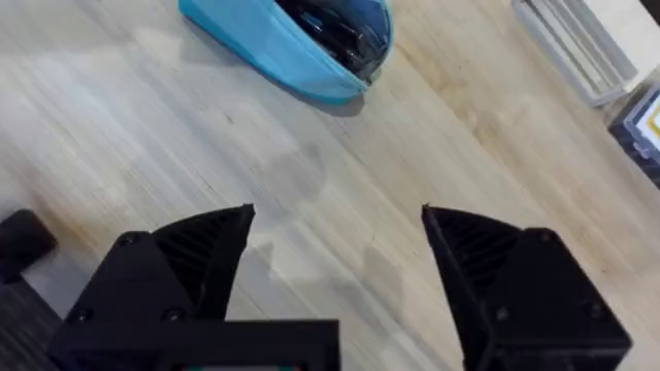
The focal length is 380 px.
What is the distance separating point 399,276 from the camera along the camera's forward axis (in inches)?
16.42

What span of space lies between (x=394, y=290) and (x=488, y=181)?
175mm

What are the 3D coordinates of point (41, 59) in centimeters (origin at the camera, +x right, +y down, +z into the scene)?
(-29.2, -12.1, 37.6)

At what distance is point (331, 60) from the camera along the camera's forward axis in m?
0.335

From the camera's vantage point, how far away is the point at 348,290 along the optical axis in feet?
1.322

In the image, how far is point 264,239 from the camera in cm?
39.4

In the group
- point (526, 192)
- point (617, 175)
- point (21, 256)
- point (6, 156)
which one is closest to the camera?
point (21, 256)

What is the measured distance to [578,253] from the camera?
47.1 cm

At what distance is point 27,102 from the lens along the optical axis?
1.204ft

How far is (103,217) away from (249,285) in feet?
0.510

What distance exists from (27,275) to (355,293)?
31.1 cm

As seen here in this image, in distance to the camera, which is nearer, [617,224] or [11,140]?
[11,140]

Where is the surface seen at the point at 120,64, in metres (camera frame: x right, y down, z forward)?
(-0.222, -0.120, 0.390)

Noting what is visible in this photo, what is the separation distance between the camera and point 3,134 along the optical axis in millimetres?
359

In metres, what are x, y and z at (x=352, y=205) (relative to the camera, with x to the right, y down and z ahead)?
(0.020, 0.028, 0.418)

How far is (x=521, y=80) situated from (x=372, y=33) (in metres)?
0.227

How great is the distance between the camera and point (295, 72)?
37.4 centimetres

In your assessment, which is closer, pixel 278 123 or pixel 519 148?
pixel 278 123

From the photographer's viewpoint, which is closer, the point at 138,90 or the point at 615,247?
the point at 138,90

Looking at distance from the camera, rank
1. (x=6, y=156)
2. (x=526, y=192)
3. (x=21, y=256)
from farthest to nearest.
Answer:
(x=526, y=192)
(x=6, y=156)
(x=21, y=256)

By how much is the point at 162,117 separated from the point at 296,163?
14.6 cm

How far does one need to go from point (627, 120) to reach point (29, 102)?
0.684 m

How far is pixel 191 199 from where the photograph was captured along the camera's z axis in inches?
15.15
